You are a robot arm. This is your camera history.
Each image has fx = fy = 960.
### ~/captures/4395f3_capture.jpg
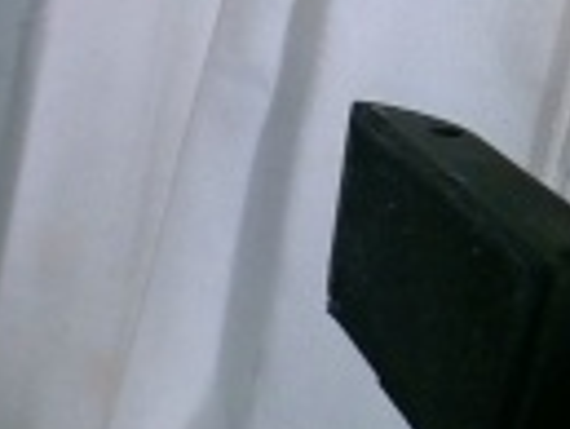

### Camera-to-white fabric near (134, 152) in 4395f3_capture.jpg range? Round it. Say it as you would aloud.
twenty-two centimetres

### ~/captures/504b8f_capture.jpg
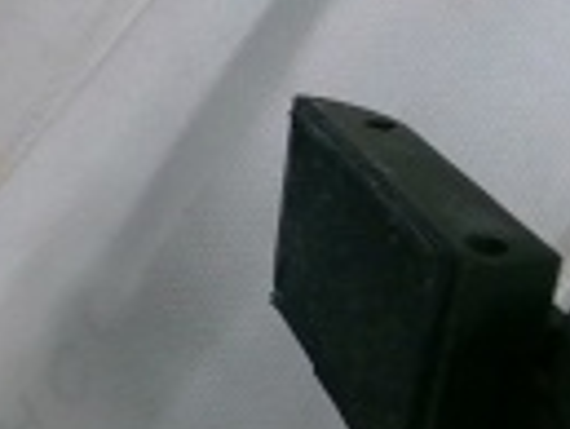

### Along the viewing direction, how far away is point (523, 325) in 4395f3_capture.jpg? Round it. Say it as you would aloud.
eight centimetres

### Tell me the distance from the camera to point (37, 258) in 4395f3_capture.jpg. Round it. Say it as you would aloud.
twenty-two centimetres

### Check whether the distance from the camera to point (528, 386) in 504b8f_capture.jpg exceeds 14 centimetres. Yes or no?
no

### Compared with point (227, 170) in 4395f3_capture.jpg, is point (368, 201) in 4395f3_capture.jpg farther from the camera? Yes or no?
no

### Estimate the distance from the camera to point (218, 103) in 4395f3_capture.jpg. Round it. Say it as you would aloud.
twenty-two centimetres

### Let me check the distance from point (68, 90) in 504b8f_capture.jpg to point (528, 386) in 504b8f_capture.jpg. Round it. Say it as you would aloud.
nine centimetres

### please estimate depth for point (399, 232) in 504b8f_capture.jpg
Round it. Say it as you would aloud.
nine centimetres

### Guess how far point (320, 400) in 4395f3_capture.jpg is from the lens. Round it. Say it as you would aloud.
twenty-one centimetres

